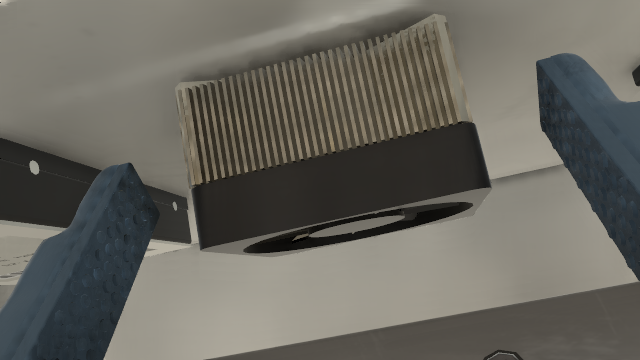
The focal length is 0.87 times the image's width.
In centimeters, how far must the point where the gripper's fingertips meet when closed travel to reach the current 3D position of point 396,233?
30.3

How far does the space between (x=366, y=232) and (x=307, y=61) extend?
0.258ft

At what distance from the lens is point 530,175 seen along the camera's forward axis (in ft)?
1.43

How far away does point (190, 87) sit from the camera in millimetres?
138

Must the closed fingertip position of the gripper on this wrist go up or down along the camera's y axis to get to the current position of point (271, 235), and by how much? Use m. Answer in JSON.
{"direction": "down", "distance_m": 0.023}

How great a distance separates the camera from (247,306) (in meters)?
0.46

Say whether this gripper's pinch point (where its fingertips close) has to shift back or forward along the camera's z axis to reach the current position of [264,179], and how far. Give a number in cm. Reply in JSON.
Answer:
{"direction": "back", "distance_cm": 2.3}

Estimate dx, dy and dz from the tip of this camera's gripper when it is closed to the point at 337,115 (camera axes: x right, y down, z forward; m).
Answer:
(0.001, -0.005, -0.025)

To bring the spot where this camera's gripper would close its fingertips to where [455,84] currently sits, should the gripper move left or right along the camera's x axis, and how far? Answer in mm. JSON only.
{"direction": "right", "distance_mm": 27}

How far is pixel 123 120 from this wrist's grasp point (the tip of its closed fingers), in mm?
63

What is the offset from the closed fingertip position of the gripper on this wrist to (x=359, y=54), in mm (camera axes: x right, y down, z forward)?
(7, -22, -13)

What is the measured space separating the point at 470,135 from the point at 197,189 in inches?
2.55

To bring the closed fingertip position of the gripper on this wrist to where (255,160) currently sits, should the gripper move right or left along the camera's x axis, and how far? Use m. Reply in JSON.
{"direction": "left", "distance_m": 0.018}

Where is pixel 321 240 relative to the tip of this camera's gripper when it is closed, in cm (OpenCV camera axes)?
(-0.2, 3.1, 3.6)

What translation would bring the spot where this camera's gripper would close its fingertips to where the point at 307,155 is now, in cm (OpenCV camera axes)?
(-0.6, 0.4, -2.7)

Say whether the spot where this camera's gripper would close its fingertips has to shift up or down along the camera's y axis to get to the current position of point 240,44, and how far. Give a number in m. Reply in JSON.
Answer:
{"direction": "up", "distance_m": 0.022}

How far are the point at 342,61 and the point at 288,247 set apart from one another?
0.07 metres

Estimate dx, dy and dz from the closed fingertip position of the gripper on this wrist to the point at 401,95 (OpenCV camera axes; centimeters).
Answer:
(1.7, -1.1, -1.6)

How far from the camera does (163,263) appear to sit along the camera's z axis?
0.48 metres

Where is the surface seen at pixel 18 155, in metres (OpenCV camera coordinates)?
(-0.090, -0.007, 0.166)
